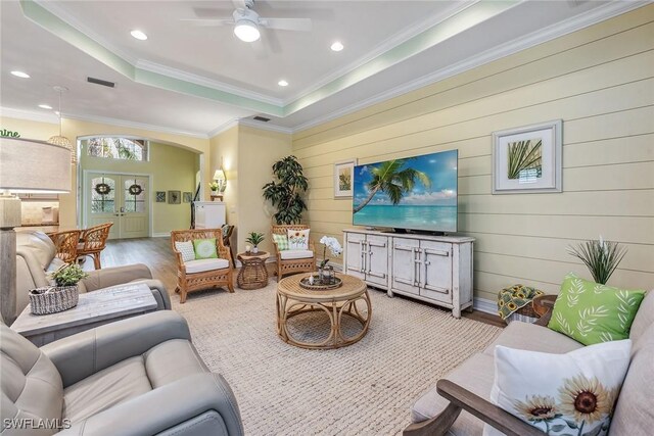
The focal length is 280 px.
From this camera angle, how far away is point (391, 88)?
4.16 metres

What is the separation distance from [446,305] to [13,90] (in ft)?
22.5

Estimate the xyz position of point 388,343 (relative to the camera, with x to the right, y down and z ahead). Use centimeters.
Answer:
(56, 114, 254)

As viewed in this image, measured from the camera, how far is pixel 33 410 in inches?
33.7

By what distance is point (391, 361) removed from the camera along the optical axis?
2.24 meters

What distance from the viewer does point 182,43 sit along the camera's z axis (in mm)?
3439

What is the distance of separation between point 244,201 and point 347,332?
3.82 meters

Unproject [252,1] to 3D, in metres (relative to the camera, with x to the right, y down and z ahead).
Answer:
(-0.71, -2.09, 2.69)

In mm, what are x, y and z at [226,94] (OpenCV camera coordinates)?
(-1699, -2087, 4703)

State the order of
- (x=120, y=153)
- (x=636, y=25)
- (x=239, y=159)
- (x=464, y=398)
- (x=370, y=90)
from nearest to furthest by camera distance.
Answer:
1. (x=464, y=398)
2. (x=636, y=25)
3. (x=370, y=90)
4. (x=239, y=159)
5. (x=120, y=153)

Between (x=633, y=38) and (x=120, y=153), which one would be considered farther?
(x=120, y=153)

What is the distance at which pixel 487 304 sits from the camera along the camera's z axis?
3283 millimetres

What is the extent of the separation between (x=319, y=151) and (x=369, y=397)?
181 inches

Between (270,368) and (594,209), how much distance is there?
3189 millimetres

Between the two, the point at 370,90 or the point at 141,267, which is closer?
the point at 141,267

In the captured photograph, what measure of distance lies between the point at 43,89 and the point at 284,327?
5.13 metres

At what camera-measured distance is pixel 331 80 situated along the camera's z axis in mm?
4328

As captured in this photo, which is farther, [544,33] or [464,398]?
[544,33]

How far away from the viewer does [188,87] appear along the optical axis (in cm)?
433

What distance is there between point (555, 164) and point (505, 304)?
4.85ft

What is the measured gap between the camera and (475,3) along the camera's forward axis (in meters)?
2.70

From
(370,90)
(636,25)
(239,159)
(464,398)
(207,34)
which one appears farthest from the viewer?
(239,159)

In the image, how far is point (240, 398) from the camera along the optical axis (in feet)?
5.99
